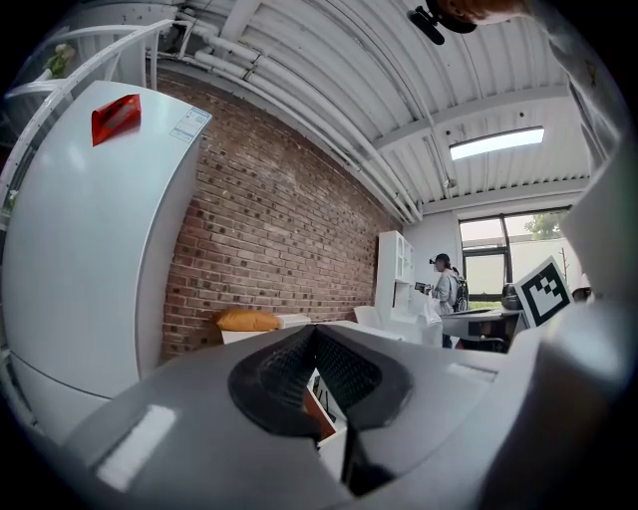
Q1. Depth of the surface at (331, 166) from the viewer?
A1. Approx. 163 centimeters

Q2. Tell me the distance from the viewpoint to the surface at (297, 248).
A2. Approx. 125 centimeters

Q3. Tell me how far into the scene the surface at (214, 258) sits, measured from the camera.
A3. Approx. 83 centimeters

